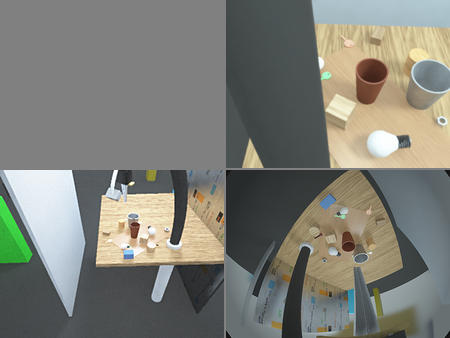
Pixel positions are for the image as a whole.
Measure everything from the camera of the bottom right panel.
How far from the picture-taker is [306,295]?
628 mm

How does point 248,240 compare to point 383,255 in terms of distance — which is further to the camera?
point 248,240

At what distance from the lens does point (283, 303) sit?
1.450 ft

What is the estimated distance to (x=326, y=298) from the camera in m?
0.762

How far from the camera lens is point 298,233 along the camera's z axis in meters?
0.422

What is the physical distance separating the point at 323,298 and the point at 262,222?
1442 millimetres

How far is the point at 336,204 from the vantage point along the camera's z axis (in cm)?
31.9

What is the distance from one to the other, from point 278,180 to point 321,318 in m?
1.529

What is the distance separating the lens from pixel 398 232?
1.108 metres

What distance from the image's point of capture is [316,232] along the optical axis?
1.224ft

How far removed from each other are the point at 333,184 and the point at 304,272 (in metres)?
0.400

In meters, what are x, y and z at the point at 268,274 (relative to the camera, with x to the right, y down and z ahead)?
(-0.508, 0.149, 0.453)

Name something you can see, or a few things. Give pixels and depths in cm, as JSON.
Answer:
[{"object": "cup", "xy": [348, 244], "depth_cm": 42.0}, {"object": "block", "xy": [327, 201], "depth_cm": 27.6}, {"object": "key", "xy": [369, 211], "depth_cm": 33.4}, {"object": "bulb", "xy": [343, 211], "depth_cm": 31.6}, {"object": "cylinder", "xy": [315, 229], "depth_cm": 36.3}]

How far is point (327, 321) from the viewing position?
0.619 m

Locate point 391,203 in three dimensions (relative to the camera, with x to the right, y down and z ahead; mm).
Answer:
(600, -569, 687)

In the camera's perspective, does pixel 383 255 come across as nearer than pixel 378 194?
Yes

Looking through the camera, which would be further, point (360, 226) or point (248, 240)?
point (248, 240)

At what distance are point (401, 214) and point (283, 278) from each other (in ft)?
4.098
